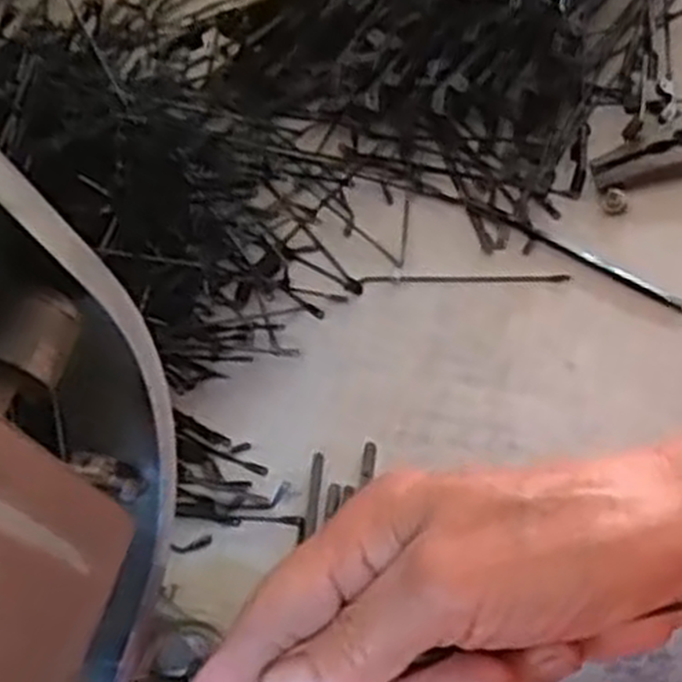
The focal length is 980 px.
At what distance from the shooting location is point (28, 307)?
0.206 metres

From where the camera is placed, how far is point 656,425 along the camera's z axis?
0.344 m

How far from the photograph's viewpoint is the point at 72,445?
25.5cm

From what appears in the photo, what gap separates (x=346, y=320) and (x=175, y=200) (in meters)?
0.076

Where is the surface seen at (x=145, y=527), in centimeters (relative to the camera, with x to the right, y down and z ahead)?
(-4.6, 4.6, 25.1)

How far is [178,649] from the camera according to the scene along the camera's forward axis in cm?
29.8

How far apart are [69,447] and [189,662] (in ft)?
0.272

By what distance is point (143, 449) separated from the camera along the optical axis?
253 millimetres

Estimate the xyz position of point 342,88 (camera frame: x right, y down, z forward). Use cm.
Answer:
(0.3, -10.4, 42.3)

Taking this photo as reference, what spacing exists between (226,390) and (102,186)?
0.084m

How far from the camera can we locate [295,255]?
409 millimetres

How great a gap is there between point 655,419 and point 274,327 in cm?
14.9

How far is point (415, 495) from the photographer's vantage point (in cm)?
24.5

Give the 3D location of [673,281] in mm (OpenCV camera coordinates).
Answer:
(128, -23, 366)

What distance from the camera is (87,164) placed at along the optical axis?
37.7 cm

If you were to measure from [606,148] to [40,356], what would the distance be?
26.4 cm

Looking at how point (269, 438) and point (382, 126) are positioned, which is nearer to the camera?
point (269, 438)

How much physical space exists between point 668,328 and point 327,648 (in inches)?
7.34

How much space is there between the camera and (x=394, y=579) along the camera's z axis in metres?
0.241
